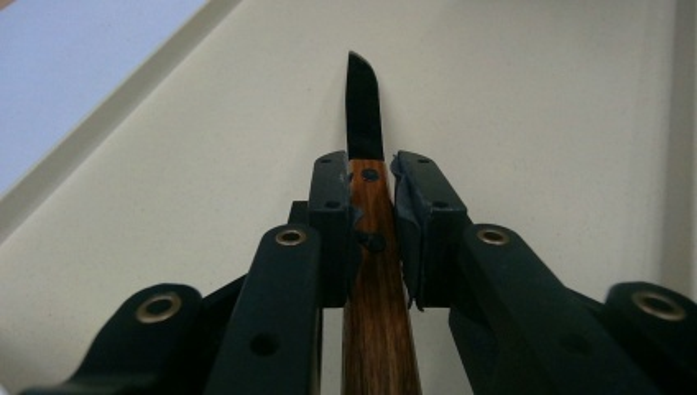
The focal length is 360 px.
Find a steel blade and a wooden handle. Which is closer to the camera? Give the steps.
Steel blade: pixel (364, 130), depth ≈ 15.7 cm
Wooden handle: pixel (380, 372), depth ≈ 7.7 cm
Comparison: 7.7 < 15.7
Closer to the camera: wooden handle
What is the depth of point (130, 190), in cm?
17.1
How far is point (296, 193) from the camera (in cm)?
15.5
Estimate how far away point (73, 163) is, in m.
0.18
